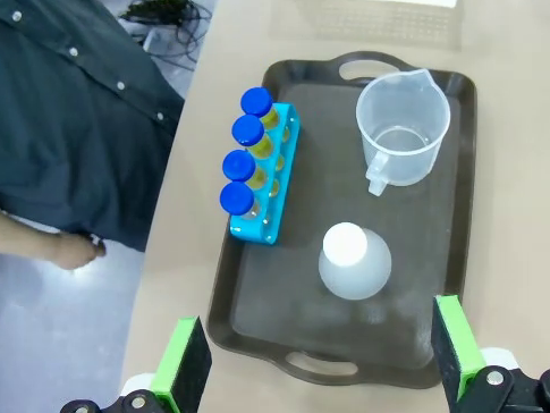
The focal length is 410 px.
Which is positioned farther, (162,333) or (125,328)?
(125,328)

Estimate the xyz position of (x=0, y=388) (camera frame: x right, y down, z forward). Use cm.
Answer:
(-143.6, 95.2, 166.3)

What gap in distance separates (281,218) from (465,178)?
23.1 centimetres

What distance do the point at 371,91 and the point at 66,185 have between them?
44.1 cm

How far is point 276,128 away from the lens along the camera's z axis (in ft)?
1.601

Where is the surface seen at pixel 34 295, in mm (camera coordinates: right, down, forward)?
(-1163, 431, 1727)

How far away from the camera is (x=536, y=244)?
0.429m

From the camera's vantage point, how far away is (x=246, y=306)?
1.644 ft

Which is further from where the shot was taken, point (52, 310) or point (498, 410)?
point (52, 310)

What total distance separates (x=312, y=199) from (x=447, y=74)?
0.243 meters

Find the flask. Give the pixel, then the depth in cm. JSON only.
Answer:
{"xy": [354, 259], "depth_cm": 34.2}

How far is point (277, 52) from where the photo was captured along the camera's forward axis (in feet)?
1.953

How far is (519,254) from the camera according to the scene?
432mm

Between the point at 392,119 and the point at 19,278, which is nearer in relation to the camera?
the point at 392,119

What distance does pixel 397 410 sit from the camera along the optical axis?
42.4 centimetres

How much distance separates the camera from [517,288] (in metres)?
0.423

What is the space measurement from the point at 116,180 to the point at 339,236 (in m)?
0.404

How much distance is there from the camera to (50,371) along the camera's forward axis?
1.601m
